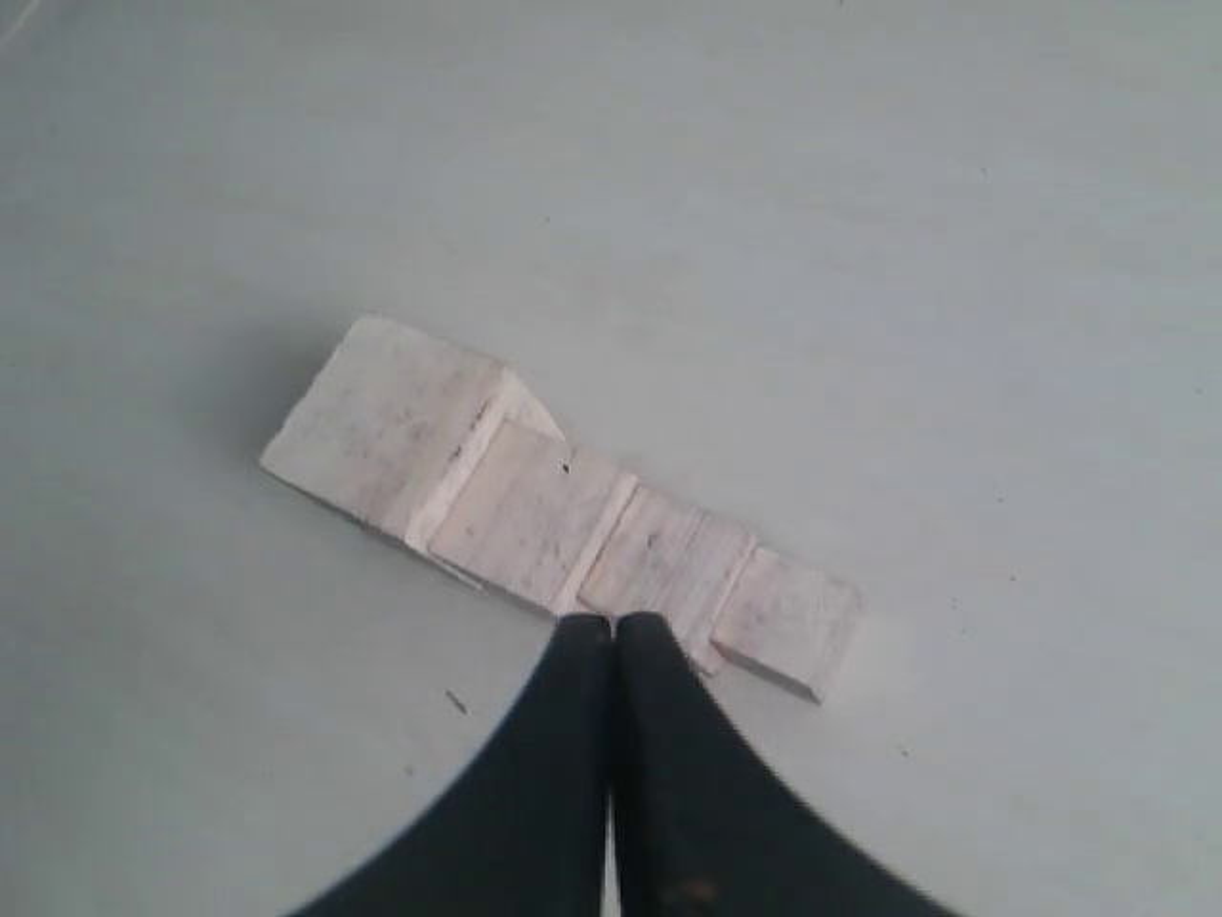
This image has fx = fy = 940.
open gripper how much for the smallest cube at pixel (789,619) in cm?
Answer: 4.6
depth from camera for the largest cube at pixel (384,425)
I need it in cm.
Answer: 36.9
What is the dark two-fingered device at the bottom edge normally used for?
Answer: Gripping and picking things up
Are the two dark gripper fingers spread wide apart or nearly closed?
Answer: Nearly closed
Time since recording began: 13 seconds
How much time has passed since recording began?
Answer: 13 seconds have passed since recording began.
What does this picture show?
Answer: Four pale, wood-like blocks lie in a diagonal row on a plain light grey surface, with a pair of dark gripper fingers at the bottom edge.
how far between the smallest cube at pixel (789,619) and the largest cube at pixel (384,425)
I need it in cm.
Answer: 17.0
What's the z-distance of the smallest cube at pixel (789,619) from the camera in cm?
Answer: 33.4
